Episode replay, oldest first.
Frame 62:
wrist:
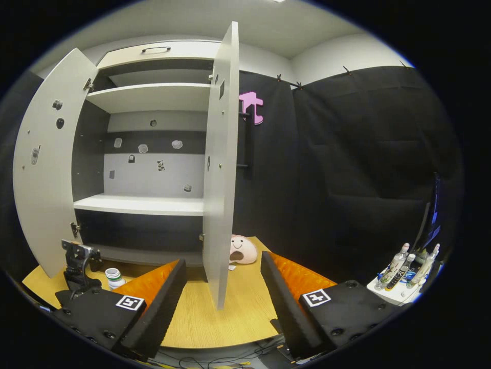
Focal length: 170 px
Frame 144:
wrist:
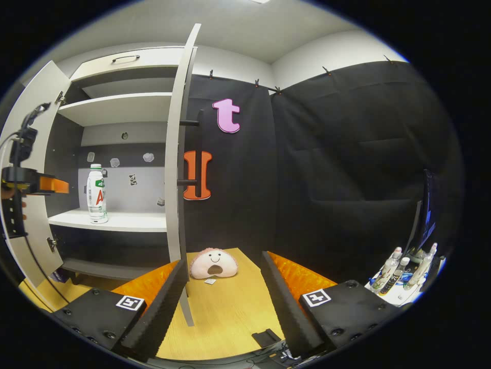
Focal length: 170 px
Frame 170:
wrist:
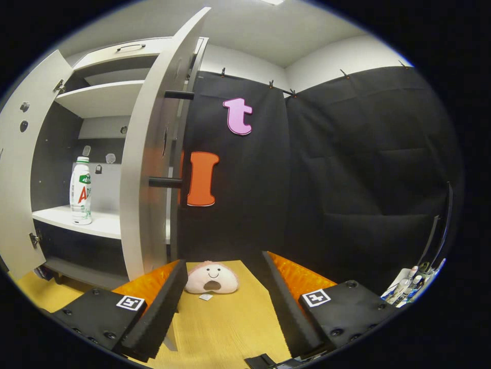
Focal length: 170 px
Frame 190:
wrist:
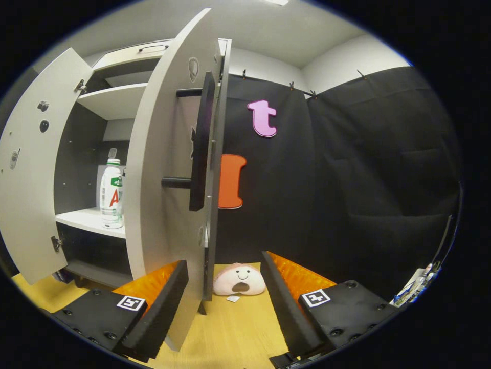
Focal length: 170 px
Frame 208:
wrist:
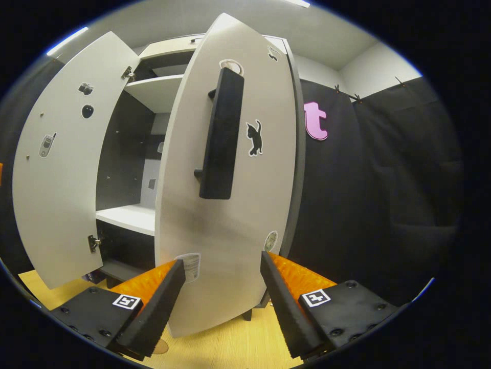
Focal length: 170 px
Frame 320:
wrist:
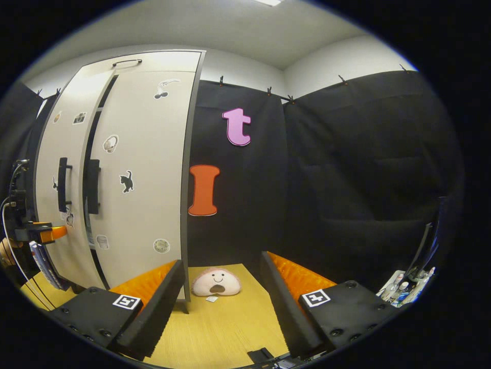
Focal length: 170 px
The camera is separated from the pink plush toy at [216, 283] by 23.5 inches.
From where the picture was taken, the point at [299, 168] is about 40.9 inches away.
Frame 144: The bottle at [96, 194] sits 12.9 inches from the camera.
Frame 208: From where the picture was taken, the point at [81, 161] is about 9.1 inches away.
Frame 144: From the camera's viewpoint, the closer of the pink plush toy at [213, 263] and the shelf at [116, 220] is the shelf.
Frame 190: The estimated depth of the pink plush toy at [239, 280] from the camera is 21.8 inches.
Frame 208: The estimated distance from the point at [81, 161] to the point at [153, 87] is 13.3 inches.
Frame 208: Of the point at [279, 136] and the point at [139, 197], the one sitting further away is the point at [139, 197].
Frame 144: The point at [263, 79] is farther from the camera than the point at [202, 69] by 18.3 inches.
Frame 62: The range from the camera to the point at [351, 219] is 33.2 inches.
